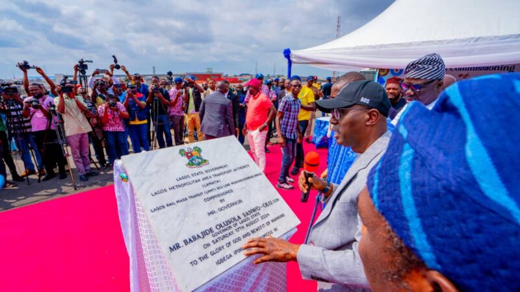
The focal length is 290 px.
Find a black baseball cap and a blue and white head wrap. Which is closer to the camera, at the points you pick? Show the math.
Black baseball cap: pixel (358, 97), depth: about 110.6 cm
Blue and white head wrap: pixel (426, 67), depth: about 165.8 cm
Compare the depths: 110.6 < 165.8
Answer: black baseball cap
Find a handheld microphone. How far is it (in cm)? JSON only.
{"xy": [309, 171], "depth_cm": 134.1}
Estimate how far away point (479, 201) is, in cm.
57.6
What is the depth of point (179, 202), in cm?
108.8
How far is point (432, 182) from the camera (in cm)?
59.8
